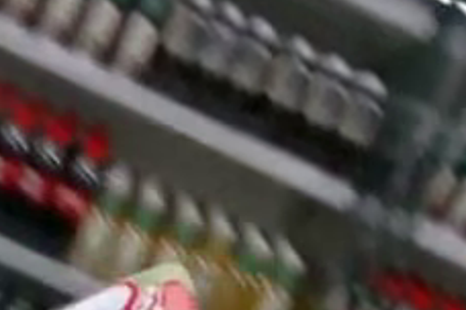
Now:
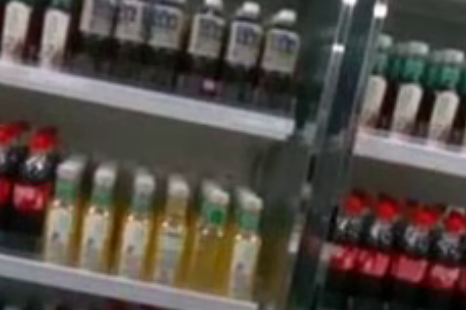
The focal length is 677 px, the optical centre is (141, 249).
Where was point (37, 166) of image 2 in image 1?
[87, 172]
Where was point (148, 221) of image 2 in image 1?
[184, 254]
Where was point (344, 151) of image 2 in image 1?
[395, 231]
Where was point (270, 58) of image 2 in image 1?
[349, 123]
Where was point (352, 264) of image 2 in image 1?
out of view
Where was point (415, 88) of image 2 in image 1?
out of view
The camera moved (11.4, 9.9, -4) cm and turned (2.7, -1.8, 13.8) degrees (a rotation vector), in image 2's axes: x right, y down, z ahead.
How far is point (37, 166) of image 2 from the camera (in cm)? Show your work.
In image 1: (87, 172)
Lens distortion: small
Corrected for the turn = (87, 172) rotated by (-2.7, 1.8, -13.8) degrees = (95, 216)
Parallax in x = 95 - 37 = 58 px
Pixels from centre = 95 - 141 = -46 px
Depth = (focal length * move right - pixels from centre * move ahead) / parallax = (677 * 11.4 - (-46) * (-4)) / 58 = (7717.8 - 184) / 58 = 7533.8 / 58 = 129.9 cm
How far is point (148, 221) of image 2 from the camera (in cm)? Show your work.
In image 1: (184, 254)
Lens distortion: small
Corrected for the turn = (184, 254) rotated by (-2.7, 1.8, -13.8) degrees = (209, 273)
Parallax in x = 209 - 148 = 61 px
Pixels from centre = 209 - 141 = 68 px
Depth = (focal length * move right - pixels from centre * move ahead) / parallax = (677 * 11.4 - 68 * (-4)) / 61 = (7717.8 - (-272)) / 61 = 7989.8 / 61 = 131.0 cm
